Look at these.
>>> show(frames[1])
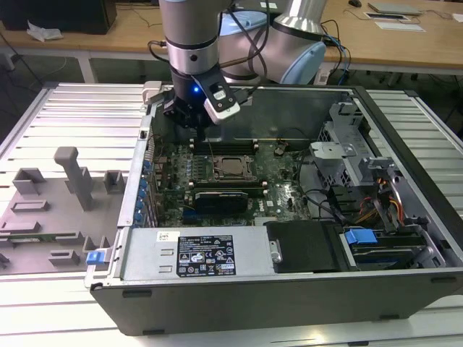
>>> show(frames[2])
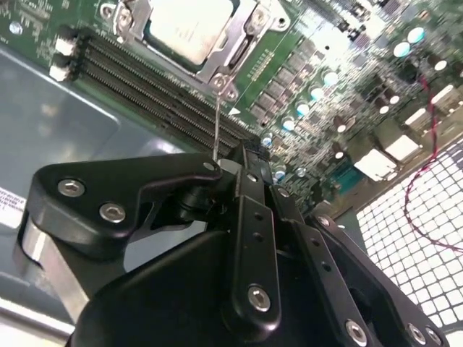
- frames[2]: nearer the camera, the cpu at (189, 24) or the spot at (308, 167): The cpu at (189, 24)
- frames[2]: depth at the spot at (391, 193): 18.6 cm
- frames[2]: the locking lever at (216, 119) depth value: 21.1 cm
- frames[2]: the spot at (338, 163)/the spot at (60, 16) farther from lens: The spot at (338, 163)
